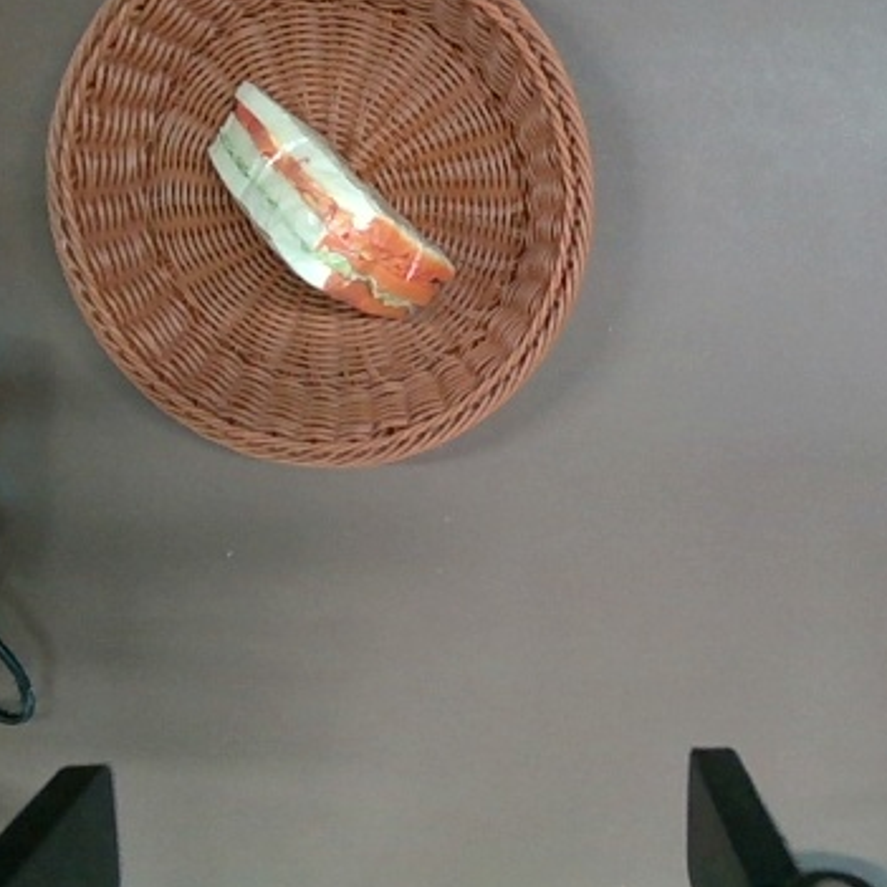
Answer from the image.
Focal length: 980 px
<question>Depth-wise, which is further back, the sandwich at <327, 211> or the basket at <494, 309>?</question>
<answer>The basket</answer>
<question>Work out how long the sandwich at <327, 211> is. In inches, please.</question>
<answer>5.6 inches</answer>
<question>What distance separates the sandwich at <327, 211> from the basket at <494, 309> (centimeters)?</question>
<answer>12.3 centimeters</answer>
